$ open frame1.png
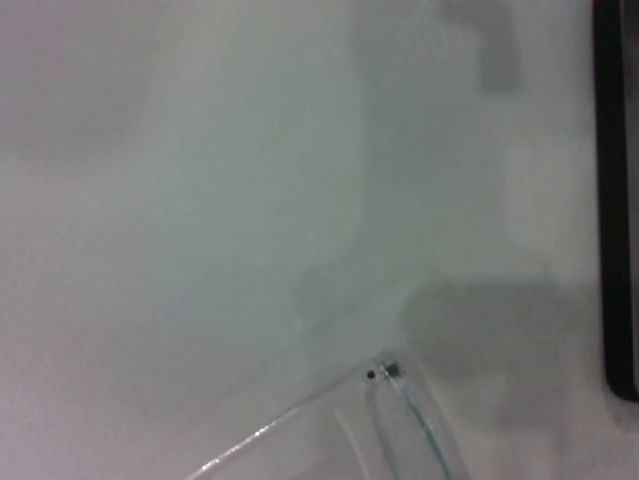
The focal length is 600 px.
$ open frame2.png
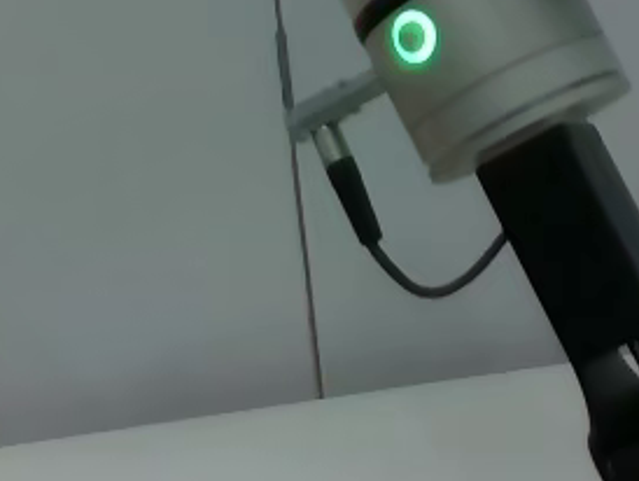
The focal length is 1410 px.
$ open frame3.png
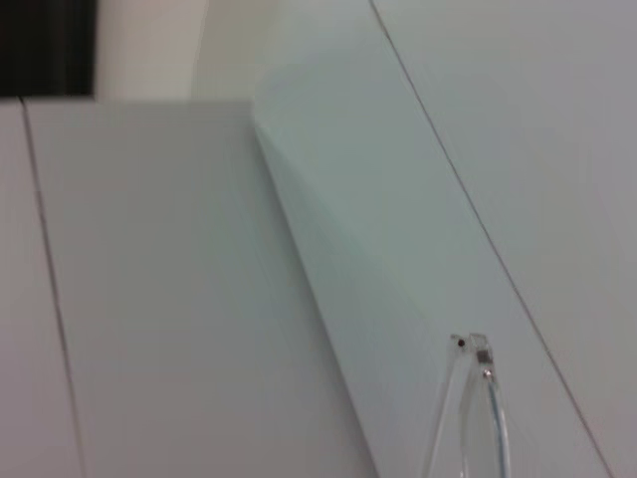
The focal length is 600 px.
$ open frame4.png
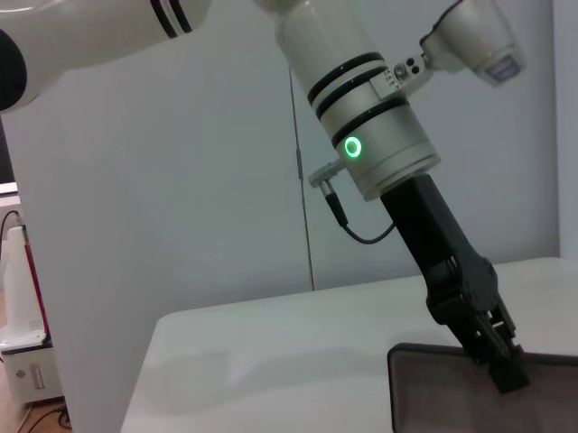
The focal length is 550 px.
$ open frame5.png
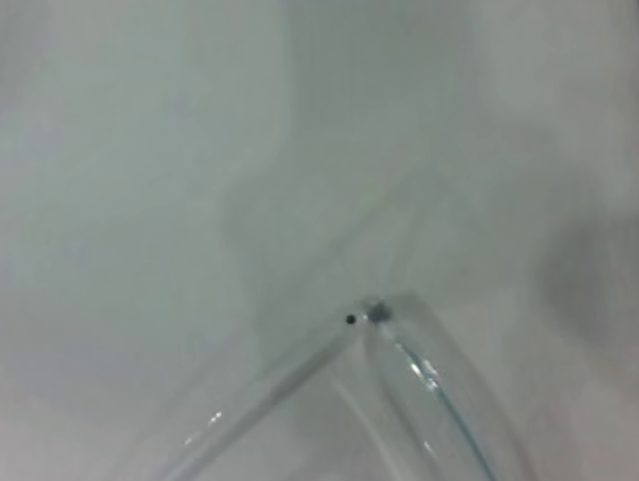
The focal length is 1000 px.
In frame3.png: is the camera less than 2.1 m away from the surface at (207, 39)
yes
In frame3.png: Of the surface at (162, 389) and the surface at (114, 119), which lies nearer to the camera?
The surface at (162, 389) is closer.
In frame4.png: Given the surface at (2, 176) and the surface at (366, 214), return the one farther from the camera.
It's the surface at (2, 176).
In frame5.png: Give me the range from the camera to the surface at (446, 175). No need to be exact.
I'd estimate 0.27 m.
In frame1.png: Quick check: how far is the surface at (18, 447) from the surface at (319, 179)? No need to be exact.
Looks like 0.13 m.
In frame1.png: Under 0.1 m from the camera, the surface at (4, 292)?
no
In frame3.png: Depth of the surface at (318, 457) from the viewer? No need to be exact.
About 0.79 m from the camera.
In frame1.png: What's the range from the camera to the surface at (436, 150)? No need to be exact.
The surface at (436, 150) sits about 0.22 m away.
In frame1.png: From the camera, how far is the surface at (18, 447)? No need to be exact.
Looks like 0.19 m.
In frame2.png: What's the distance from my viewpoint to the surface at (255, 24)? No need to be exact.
0.75 m, roughly.
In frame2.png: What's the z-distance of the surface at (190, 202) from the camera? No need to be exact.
That's 0.78 m.
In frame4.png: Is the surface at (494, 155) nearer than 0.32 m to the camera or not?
no
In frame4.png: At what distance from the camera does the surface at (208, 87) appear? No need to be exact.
0.72 m or so.
